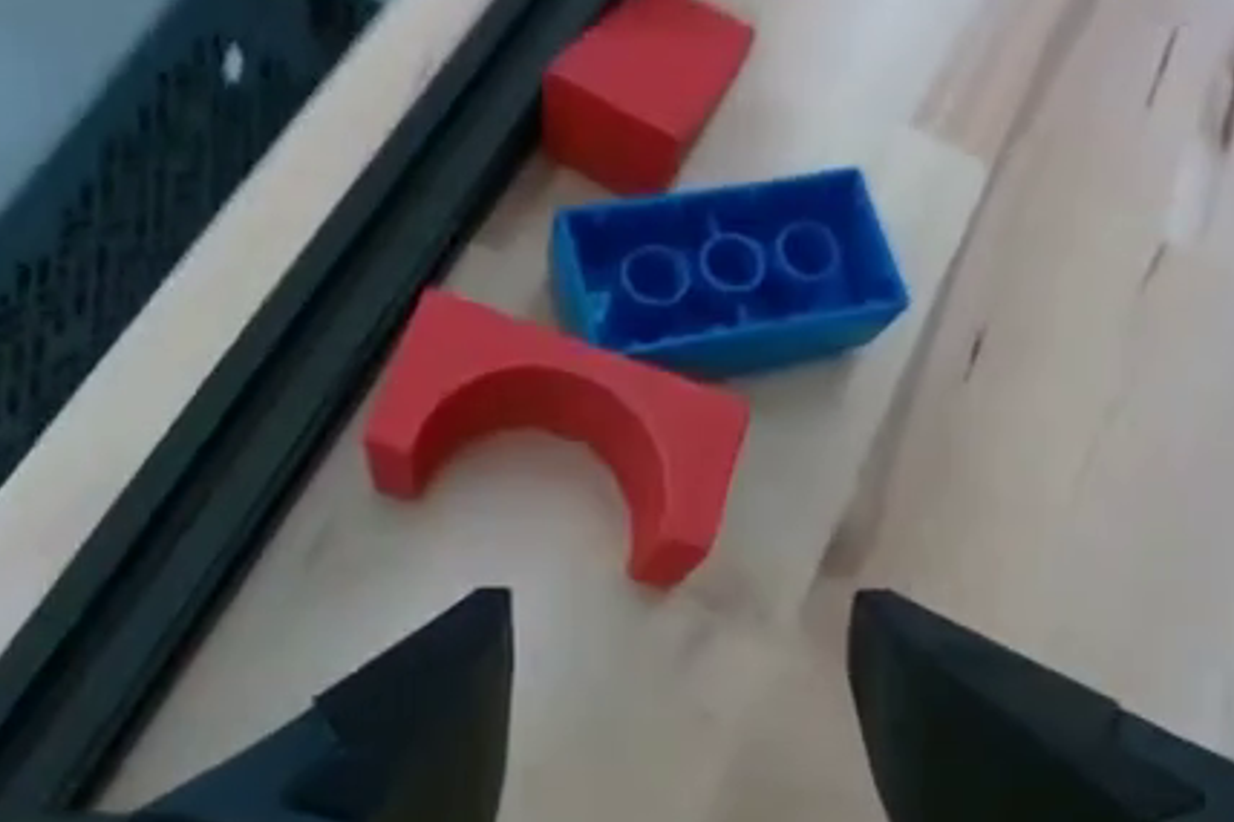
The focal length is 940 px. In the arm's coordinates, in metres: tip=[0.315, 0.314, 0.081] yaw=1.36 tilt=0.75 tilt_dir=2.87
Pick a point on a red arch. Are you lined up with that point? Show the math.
Red arch: at (578, 376)
Going straight down, the gripper lands at: (632, 708)
Gap right in the image ≈ -0.012 m
Gap up in the image ≈ 0.051 m
Image right, in the arm's axes = (cos(yaw), sin(yaw)) = (cos(1.36), sin(1.36)) = (0.209, 0.978)
Image up, in the arm's axes = (-sin(yaw), cos(yaw)) = (-0.978, 0.209)
Move = gap right × image right + gap up × image up = -0.012 × (0.209, 0.978) + 0.051 × (-0.978, 0.209) = (-0.052, -0.001) m
Goal = tip + move = (0.315, 0.314) + (-0.052, -0.001) = (0.263, 0.313) m
Length of the move = √((-0.052)² + (-0.001)²) = 0.052 m
Lined up (within 0.02 m)? 0.052 ≥ 0.02, so no
